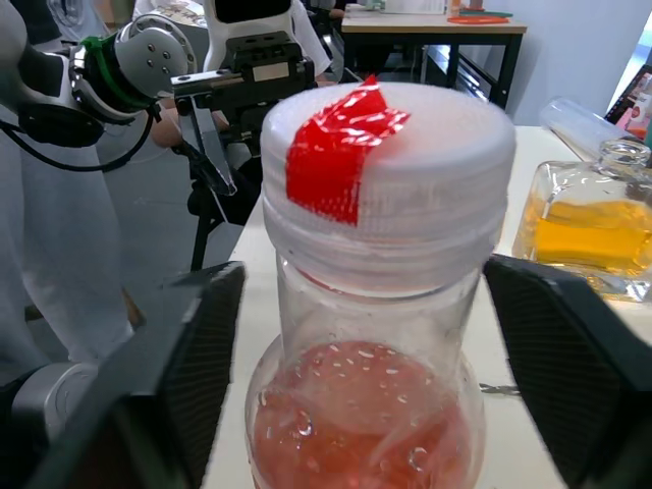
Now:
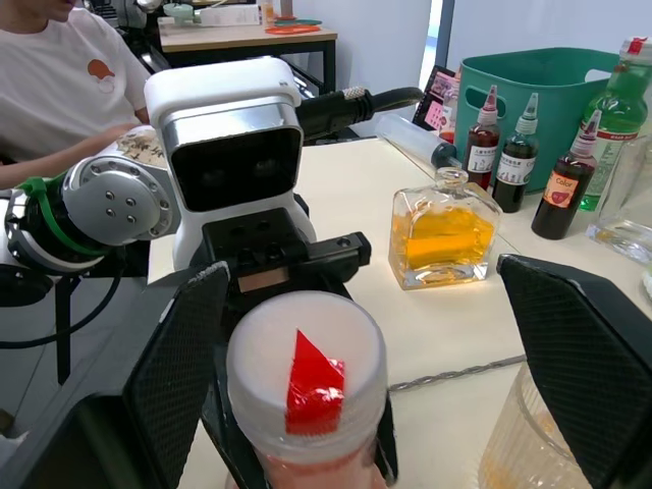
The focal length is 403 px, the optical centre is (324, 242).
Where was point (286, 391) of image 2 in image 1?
moved
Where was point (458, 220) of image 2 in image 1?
[621, 215]
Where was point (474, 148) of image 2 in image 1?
out of view
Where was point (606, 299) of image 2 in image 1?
on the gripper
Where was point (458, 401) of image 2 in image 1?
hidden
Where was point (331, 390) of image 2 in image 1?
moved
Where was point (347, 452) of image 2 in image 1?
moved
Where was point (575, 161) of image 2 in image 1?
out of view
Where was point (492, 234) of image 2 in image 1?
out of view
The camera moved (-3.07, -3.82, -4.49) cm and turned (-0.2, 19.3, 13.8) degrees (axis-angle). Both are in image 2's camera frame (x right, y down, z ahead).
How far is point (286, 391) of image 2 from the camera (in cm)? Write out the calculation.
Same point in image 1: it moved, so can't triangulate
Depth ≈ 8.5 cm
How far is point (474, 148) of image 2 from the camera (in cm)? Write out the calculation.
Same point in image 1: out of view, so can't triangulate
Depth ≈ 49.7 cm
